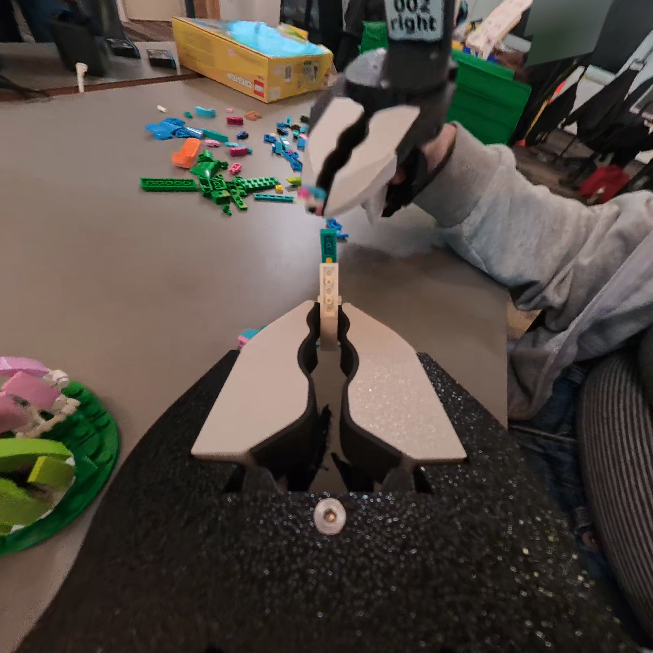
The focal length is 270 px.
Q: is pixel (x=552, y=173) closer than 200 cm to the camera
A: no
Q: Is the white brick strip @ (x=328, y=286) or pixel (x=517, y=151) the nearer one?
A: That's the white brick strip @ (x=328, y=286).
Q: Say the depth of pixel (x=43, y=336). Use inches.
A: I'd estimate 6.3 in.
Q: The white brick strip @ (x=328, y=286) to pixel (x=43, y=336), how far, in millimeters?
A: Around 172 mm, point to point.
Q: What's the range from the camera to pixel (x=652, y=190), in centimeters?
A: Close to 188.1 cm.
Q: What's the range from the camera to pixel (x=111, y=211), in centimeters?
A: It's 23.5 cm away.
